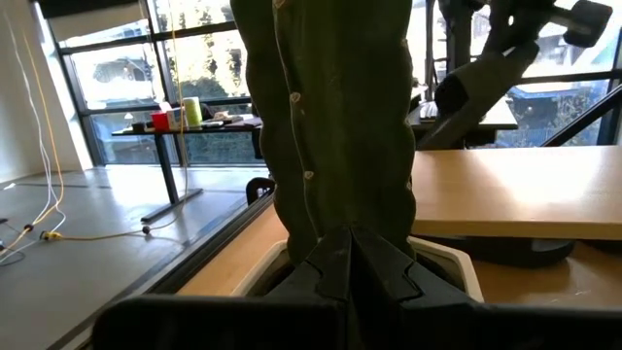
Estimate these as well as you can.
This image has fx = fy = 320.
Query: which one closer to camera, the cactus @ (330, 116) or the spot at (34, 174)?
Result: cactus @ (330, 116)
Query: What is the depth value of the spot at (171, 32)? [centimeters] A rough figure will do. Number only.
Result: 372
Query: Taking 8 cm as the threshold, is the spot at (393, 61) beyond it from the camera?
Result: Yep
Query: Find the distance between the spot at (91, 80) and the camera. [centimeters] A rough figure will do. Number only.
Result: 420
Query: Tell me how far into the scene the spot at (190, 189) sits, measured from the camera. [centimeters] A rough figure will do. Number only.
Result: 347
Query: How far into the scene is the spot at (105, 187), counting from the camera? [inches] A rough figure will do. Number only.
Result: 148
